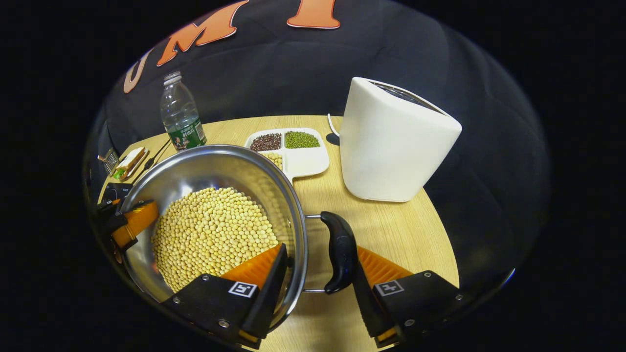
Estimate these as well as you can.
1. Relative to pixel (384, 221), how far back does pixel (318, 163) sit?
About 6.3 centimeters.
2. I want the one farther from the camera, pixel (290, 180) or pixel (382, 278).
Pixel (290, 180).
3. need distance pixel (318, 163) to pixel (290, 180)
About 6.0 centimeters.
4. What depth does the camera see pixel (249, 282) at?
About 7.2 centimeters.
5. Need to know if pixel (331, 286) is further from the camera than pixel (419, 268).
No.
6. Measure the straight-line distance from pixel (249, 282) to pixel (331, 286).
About 6.1 centimeters.
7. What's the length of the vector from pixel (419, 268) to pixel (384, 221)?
About 9.5 centimeters.
